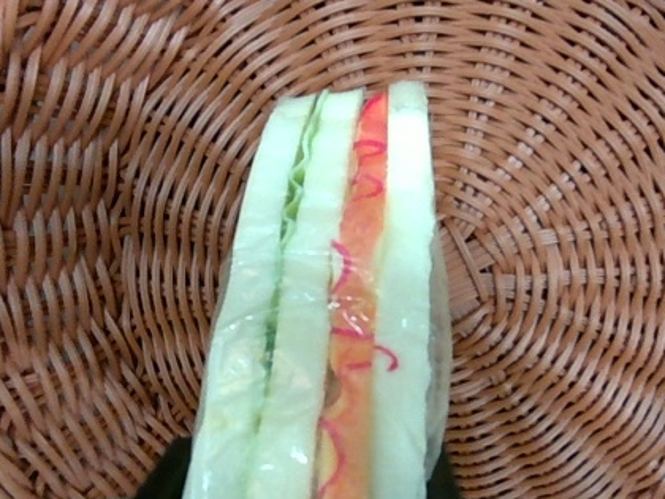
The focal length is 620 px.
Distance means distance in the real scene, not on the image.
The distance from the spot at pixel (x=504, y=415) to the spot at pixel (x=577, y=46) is 12 centimetres.
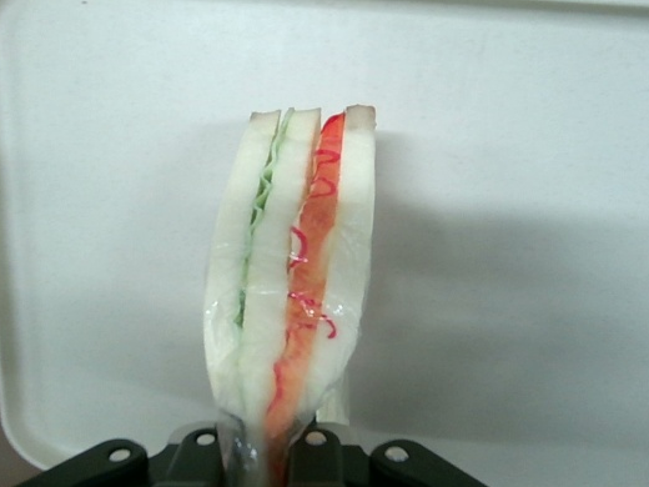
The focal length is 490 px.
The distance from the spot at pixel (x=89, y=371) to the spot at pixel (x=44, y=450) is 6 centimetres.
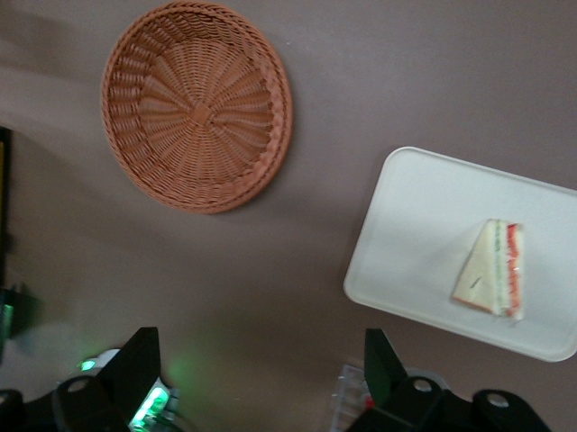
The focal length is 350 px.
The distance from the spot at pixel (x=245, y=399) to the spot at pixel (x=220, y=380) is 6 centimetres.
